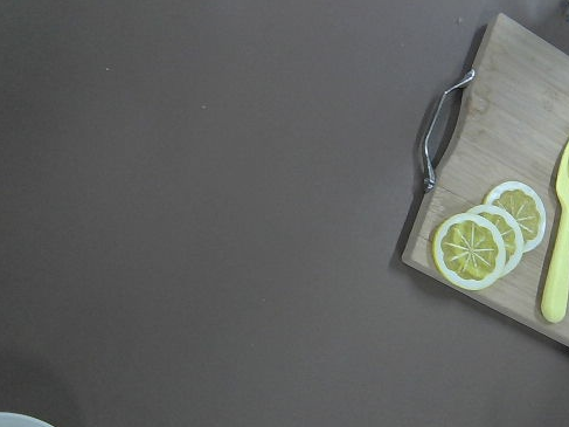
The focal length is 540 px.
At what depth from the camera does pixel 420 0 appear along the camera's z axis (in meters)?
0.466

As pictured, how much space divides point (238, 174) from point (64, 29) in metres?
0.157

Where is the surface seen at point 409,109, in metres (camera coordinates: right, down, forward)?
(0.103, -0.086, 0.444)

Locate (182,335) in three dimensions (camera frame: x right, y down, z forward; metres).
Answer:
(-0.069, 0.082, 0.371)

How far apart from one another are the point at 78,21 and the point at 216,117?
11.6cm

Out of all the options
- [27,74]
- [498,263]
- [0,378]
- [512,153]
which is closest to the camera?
[0,378]

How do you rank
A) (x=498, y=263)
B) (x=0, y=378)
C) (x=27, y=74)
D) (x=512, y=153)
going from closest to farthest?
(x=0, y=378) < (x=27, y=74) < (x=498, y=263) < (x=512, y=153)

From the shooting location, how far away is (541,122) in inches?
17.90

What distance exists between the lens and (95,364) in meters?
0.355

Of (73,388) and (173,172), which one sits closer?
(73,388)

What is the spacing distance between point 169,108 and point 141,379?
0.619 ft

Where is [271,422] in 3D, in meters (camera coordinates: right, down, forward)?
(-0.009, 0.144, 0.374)

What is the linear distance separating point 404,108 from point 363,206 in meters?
0.092

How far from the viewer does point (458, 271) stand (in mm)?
403

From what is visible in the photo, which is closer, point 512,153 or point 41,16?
point 41,16

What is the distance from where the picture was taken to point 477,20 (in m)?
0.476

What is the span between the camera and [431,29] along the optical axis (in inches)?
18.23

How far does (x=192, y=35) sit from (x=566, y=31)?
34.6cm

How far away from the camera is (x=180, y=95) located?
1.317 ft

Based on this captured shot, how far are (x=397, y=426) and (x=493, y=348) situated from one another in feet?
0.331

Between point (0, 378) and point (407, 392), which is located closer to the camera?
point (0, 378)

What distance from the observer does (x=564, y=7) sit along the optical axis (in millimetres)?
502

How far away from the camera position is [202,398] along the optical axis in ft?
1.204
